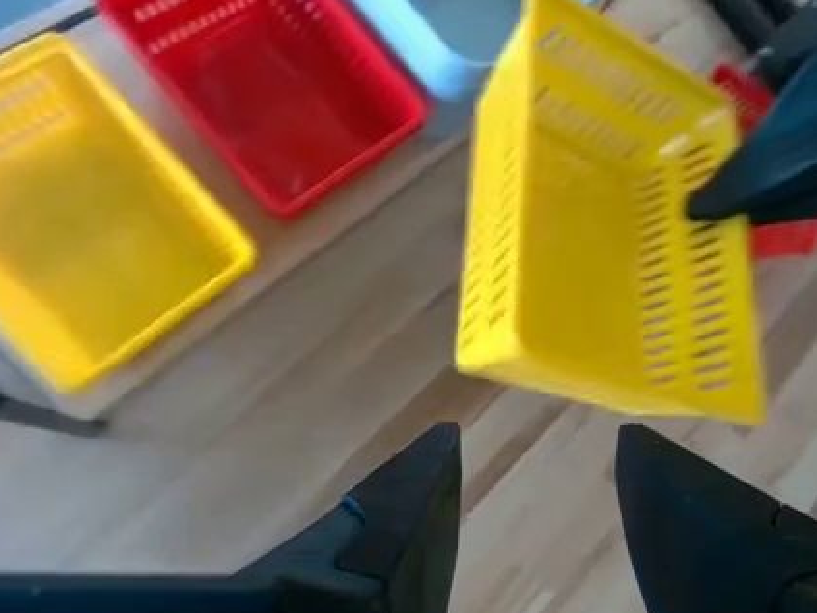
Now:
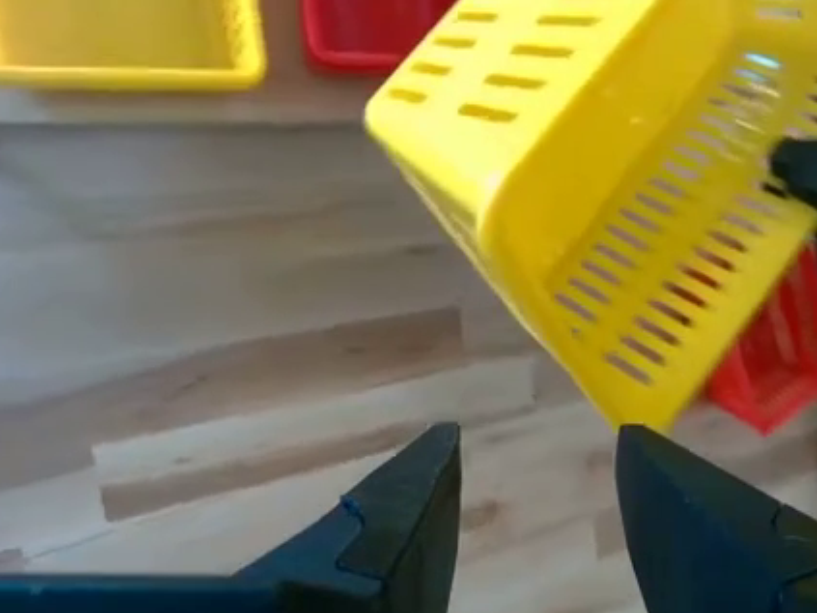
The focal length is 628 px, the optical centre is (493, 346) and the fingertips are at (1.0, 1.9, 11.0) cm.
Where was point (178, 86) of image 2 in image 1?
[205, 299]
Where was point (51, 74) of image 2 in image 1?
[130, 347]
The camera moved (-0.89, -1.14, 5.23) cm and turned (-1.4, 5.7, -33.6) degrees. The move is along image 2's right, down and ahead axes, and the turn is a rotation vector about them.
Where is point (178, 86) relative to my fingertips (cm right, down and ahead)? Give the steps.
Same point in image 1: (205, 299)
Lens distortion: small
Corrected for the turn = (205, 299) rotated by (1.4, -5.7, 33.6) degrees = (212, 104)
Parallax in x = 212 - 178 = 34 px
Pixels from centre = 212 - 493 = -281 px
Depth = (focal length * move right - pixels from centre * move ahead) / parallax = (628 * (-0.89) - (-281) * 5.23) / 34 = (-558.92 - (-1469.63)) / 34 = 910.71 / 34 = 26.8 cm
Right of the camera ~ -13.6 cm
Down from the camera ~ -11.2 cm
From the fingertips = (right, down, depth) - fingertips = (-13.6, -11.2, 26.8) - (1.0, 1.9, 11.0) = (-14.6, -13.1, 15.8) cm
Between the fingers? no
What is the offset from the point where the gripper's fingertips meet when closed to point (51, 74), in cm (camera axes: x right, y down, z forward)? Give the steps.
Same point in image 1: (130, 347)
Lens distortion: small
Corrected for the turn = (130, 347) rotated by (1.4, -5.7, 33.6) degrees = (113, 99)
Parallax in x = 113 - 51 = 62 px
Pixels from centre = 113 - 493 = -380 px
Depth = (focal length * move right - pixels from centre * move ahead) / parallax = (628 * (-0.89) - (-380) * 5.23) / 62 = (-558.92 - (-1987.4)) / 62 = 1428.48 / 62 = 23.0 cm
Right of the camera ~ -16.4 cm
Down from the camera ~ -10.1 cm
From the fingertips = (right, down, depth) - fingertips = (-16.4, -10.1, 23.0) - (1.0, 1.9, 11.0) = (-17.4, -12.0, 12.0) cm
Between the fingers? no
